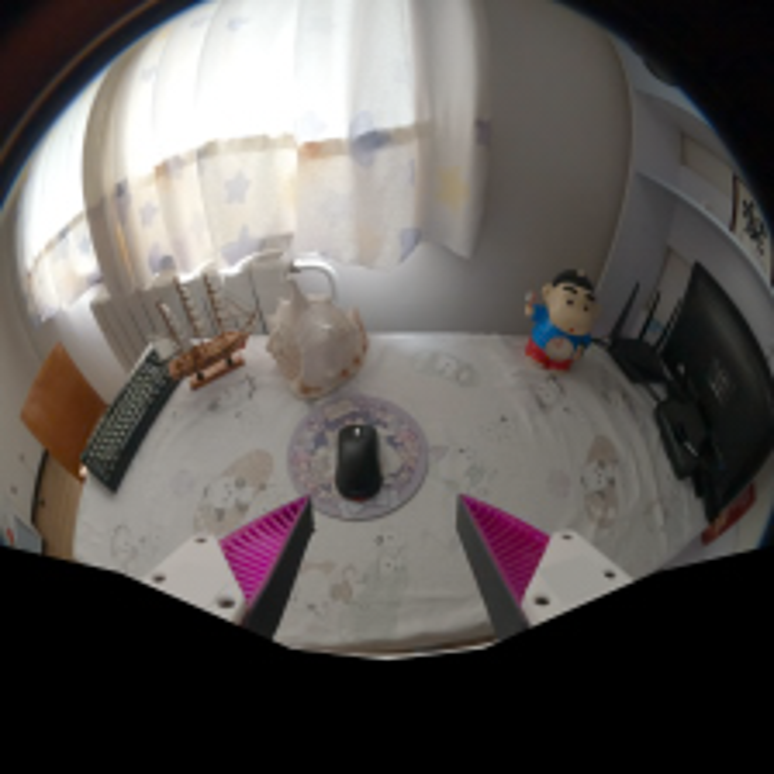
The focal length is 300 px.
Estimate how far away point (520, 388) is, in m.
0.570
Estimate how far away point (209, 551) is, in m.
0.084
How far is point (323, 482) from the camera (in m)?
0.432
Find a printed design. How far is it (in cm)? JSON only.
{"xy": [402, 440], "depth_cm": 48.7}
